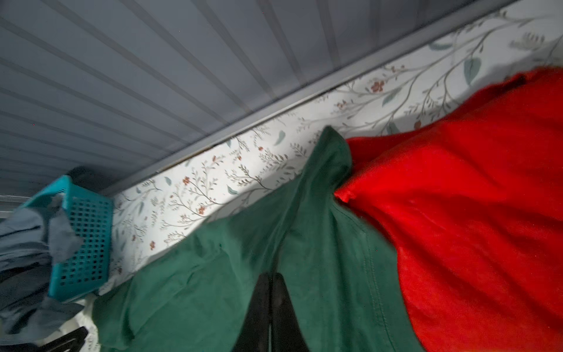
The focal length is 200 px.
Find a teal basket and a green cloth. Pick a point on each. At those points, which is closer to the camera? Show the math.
Teal basket: at (79, 275), depth ≈ 40.8 cm
Green cloth: at (179, 308), depth ≈ 34.2 cm
Comparison: 34.2 < 40.8
Closer to the camera: green cloth
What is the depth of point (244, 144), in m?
0.354
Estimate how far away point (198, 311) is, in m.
0.323
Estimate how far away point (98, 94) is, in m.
0.290
